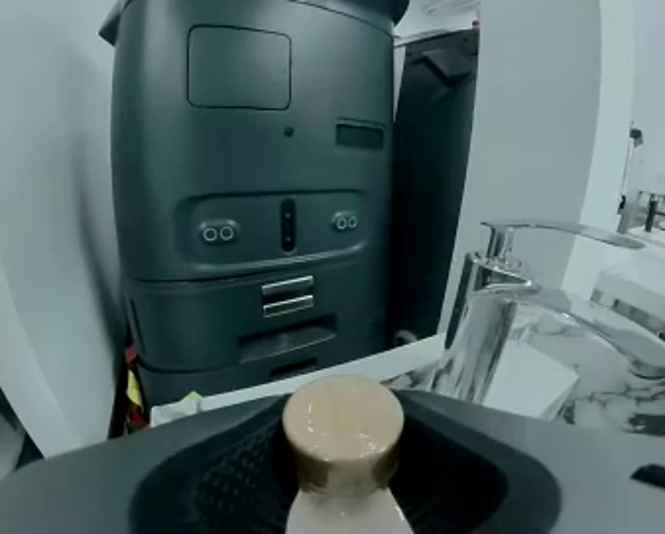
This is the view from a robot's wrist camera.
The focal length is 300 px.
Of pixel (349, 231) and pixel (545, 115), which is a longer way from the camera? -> pixel (349, 231)
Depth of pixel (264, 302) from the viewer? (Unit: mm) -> about 527 millimetres
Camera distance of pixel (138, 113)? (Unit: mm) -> about 362 millimetres
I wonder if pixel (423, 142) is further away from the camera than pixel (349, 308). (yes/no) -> yes
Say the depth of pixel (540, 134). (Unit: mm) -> about 400 millimetres
